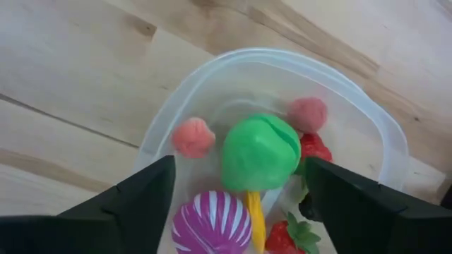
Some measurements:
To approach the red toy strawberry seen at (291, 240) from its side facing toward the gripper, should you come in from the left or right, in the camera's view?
left
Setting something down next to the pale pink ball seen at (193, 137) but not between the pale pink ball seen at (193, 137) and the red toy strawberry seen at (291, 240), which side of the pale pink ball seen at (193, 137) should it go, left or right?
left
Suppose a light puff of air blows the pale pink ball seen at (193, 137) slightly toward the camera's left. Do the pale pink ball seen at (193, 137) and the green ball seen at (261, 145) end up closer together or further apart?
further apart
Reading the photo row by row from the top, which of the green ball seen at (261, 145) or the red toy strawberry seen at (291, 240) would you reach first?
the green ball
